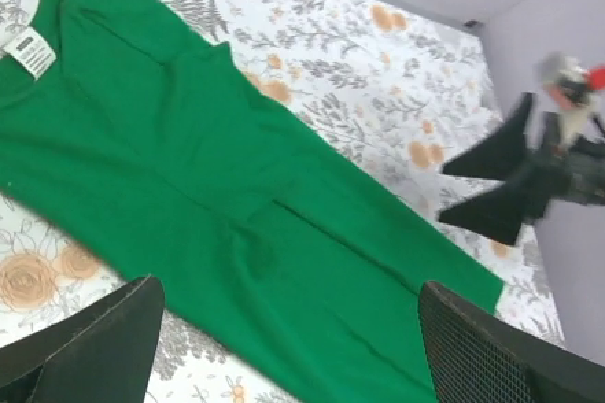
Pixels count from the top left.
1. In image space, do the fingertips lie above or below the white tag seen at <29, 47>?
below
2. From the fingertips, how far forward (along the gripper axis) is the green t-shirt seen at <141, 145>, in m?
approximately 0.253 metres
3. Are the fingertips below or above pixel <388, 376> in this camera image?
above
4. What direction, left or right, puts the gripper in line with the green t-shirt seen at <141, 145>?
left
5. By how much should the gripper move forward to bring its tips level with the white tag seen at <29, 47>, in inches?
approximately 11.4 inches
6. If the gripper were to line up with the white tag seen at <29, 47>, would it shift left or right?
left
